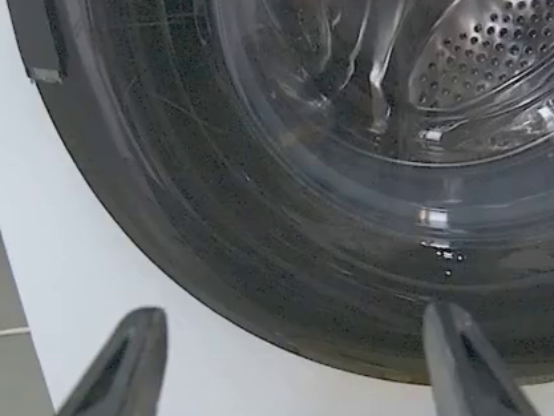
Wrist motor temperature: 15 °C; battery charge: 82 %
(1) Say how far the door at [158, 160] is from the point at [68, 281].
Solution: Roughly 14.2 cm.
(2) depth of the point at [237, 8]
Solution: Estimated at 37.7 cm.
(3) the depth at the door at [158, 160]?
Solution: 36.9 cm, roughly.
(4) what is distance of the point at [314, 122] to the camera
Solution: Roughly 41.6 cm.
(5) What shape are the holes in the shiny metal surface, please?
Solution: Small and round
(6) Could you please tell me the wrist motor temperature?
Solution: The wrist motor temperature is 15 °C.
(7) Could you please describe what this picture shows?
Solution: It shows a close-up of the front of a white washing machine with a dark round door and a metal drum behind it, with two gripper fingers at the bottom edge.
